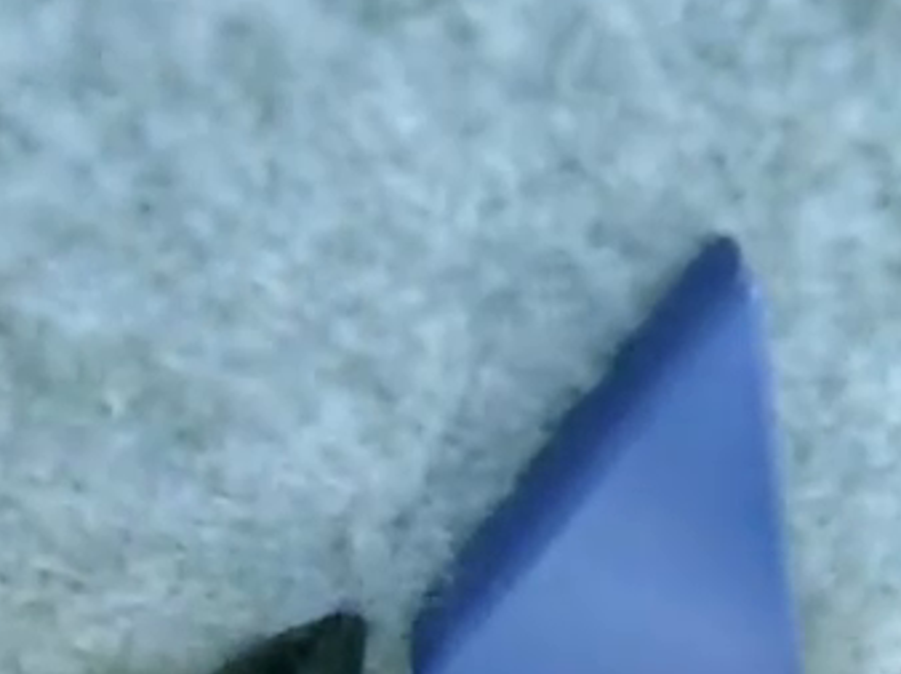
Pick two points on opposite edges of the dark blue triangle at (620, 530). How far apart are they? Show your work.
Actual size ≈ 2.7 cm
Edge pixels: (468, 539), (785, 522)
Apparent size = sqrt((785 - 468)^2 + (539 - 522)^2) = 317 px
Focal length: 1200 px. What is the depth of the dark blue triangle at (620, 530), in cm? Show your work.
Depth = focal length * actual size / apparent size = 1200 * 2.7 / 317 = 10.2 cm
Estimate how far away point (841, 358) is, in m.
0.099
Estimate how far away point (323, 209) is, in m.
0.085
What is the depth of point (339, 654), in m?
0.109
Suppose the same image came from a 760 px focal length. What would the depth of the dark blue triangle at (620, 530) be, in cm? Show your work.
Depth = focal length * actual size / apparent size = 760 * 2.7 / 317 = 6.5 cm
